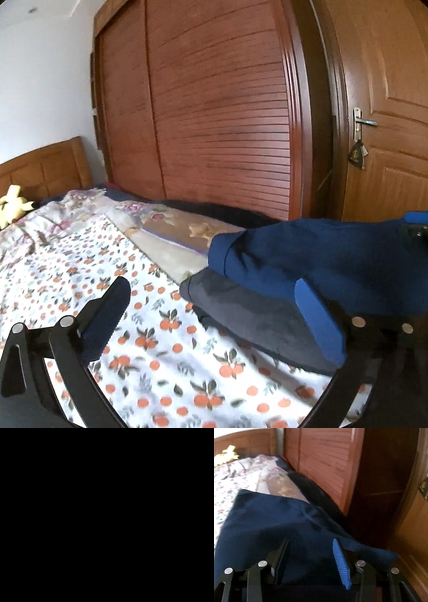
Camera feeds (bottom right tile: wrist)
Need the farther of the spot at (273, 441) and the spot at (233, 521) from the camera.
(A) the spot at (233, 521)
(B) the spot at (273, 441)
B
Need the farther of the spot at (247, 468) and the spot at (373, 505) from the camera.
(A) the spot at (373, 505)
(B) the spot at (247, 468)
B
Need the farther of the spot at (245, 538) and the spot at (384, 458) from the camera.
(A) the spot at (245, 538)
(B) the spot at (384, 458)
B
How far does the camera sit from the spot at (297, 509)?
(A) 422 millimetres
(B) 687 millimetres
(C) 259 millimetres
C
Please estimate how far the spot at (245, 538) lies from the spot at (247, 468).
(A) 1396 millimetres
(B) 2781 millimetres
A
